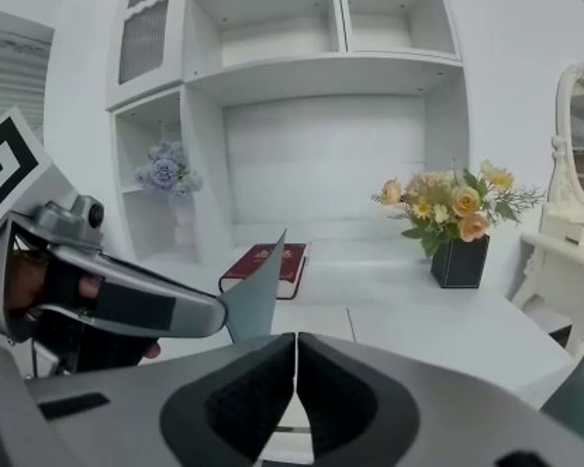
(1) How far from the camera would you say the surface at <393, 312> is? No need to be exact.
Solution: The depth is 35 centimetres.
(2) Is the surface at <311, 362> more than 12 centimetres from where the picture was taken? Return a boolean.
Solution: false
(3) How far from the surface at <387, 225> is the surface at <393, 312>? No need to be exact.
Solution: Approximately 43 centimetres.
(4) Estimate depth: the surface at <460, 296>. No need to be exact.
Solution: I'd estimate 36 centimetres.
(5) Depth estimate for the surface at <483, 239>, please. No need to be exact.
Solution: Roughly 34 centimetres from the viewpoint.
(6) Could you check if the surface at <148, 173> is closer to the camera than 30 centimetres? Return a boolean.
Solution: false
